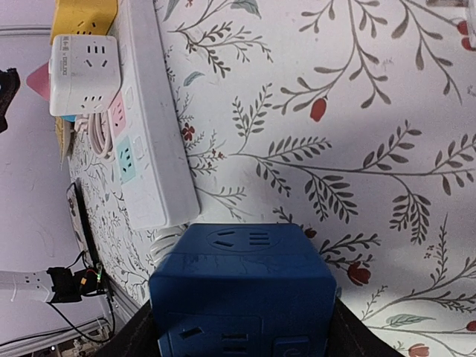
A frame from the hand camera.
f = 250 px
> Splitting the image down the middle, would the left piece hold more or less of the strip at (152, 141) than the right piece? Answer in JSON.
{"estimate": "more"}
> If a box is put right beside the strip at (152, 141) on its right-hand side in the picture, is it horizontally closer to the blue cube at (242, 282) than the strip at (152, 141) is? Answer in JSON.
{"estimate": "yes"}
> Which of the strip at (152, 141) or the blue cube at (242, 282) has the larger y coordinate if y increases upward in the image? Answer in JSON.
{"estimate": "the strip"}
